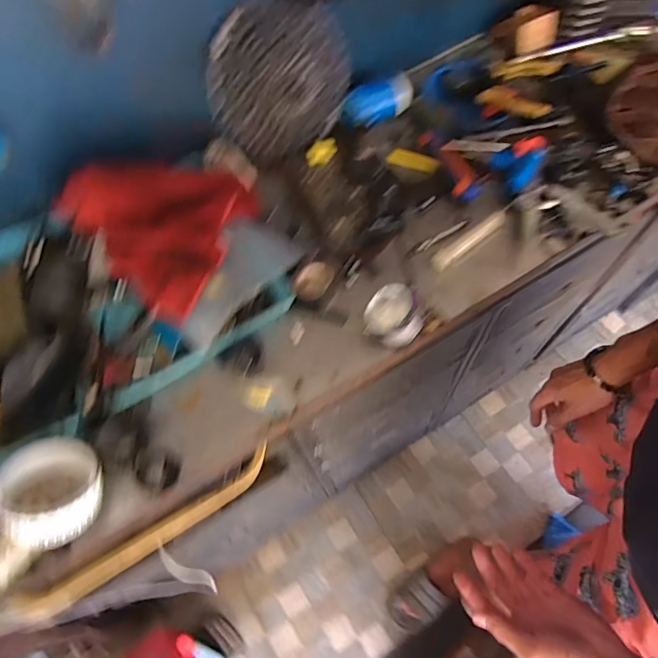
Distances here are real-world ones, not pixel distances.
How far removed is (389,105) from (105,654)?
1.461m

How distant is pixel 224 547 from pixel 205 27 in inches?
37.39

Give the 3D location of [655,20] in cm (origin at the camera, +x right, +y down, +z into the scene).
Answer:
(59.7, -56.0, 81.3)

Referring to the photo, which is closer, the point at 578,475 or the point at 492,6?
the point at 578,475

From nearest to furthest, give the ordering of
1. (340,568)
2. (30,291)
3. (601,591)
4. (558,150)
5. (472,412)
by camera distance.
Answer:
1. (601,591)
2. (30,291)
3. (558,150)
4. (340,568)
5. (472,412)

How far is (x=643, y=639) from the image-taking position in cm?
43.8

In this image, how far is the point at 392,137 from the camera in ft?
2.300

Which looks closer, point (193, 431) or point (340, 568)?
point (193, 431)

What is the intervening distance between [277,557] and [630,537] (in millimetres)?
1115

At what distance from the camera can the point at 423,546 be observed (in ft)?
4.041

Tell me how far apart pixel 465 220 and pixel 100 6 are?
480 mm

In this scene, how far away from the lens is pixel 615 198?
2.053ft

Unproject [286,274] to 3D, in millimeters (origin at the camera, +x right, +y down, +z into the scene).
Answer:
(-51, -69, 586)

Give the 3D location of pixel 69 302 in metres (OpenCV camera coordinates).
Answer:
(-0.312, -0.030, 0.571)

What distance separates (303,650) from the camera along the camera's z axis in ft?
3.783

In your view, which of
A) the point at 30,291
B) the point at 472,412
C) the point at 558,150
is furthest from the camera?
the point at 472,412

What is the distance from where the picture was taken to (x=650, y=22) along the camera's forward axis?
2.668ft

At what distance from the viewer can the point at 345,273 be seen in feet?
1.958

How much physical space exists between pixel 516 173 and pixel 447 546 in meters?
1.033

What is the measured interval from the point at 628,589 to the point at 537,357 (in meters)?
1.069

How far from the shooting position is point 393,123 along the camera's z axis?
2.294 ft

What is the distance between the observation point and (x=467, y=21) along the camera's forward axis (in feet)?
2.496
